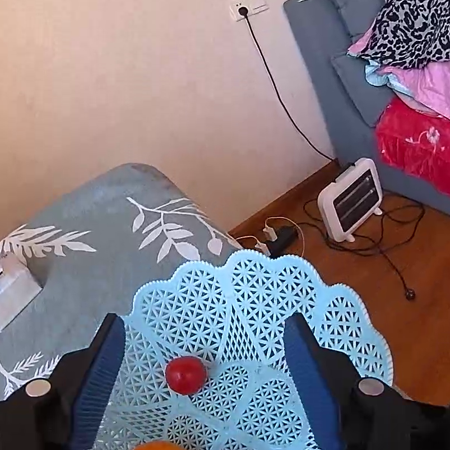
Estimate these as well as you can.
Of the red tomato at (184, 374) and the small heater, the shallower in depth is the red tomato.
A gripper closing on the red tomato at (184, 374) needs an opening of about 3 centimeters.
